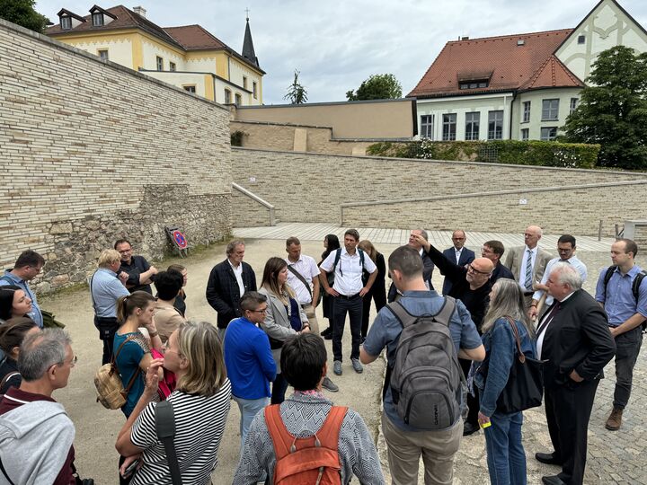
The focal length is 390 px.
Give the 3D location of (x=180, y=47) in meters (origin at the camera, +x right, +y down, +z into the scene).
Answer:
(-15.67, -21.37, 42.97)

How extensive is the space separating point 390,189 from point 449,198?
14.3ft

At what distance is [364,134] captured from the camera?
95.2 ft

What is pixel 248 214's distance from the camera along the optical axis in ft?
70.1

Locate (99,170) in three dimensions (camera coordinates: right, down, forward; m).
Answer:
(-5.96, -1.92, 10.45)

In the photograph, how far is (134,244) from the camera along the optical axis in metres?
11.9

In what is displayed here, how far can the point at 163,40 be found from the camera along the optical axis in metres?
40.2

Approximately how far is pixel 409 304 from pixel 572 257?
3.65 metres

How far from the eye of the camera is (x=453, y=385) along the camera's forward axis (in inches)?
86.5

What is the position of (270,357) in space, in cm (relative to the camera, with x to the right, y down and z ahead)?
(-41, 89, 305)

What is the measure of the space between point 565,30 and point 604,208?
107 feet

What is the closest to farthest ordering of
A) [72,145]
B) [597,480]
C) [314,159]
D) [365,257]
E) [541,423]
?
1. [597,480]
2. [541,423]
3. [365,257]
4. [72,145]
5. [314,159]

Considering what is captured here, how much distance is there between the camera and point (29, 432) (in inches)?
65.8

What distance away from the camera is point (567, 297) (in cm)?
305

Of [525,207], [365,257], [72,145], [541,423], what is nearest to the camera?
[541,423]

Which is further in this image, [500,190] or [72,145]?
[500,190]

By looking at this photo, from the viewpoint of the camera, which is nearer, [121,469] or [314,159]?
[121,469]

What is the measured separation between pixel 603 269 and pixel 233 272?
4.25 m

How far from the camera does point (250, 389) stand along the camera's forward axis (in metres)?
3.12

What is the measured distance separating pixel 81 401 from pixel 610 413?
592 cm

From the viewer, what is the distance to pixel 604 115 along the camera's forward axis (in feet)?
84.9

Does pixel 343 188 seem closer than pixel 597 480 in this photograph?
No

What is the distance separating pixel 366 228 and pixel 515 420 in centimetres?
1729
